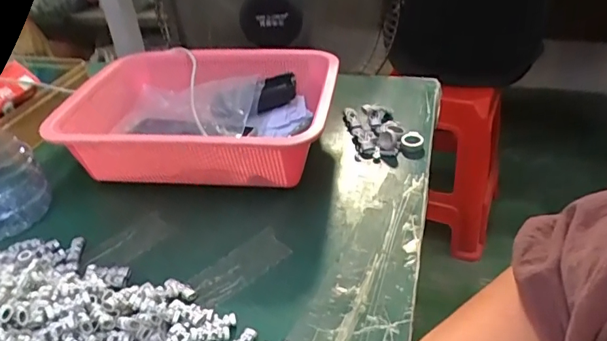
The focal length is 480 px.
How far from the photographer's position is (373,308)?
38.2 cm

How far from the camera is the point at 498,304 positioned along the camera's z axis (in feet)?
1.04

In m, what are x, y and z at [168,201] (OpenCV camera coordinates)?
(-0.143, 0.033, 0.507)

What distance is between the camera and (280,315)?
1.251ft

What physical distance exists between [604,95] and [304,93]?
1880 millimetres

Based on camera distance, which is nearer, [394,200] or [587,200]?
[587,200]

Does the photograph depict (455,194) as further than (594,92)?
No

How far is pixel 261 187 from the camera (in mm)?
509

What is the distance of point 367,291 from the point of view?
396mm

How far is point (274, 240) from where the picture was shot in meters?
0.45

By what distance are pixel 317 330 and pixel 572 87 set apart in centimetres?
179.7

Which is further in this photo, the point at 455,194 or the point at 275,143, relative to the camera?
the point at 455,194

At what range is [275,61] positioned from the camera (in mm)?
612

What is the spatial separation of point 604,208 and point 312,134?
23.7 cm

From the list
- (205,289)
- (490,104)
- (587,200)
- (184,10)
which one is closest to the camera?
(587,200)

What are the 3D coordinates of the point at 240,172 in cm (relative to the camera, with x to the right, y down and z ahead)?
(-6.4, 0.2, 48.7)

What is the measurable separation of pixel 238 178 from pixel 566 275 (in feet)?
1.04

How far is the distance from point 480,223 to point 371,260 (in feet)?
3.42

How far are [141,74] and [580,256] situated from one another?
1.788ft

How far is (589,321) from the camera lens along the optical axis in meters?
0.24

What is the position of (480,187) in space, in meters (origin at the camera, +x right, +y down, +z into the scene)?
(0.490, 0.046, 1.324)

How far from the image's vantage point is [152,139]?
469 millimetres

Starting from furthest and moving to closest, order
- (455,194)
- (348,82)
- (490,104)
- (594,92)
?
(594,92) → (455,194) → (490,104) → (348,82)
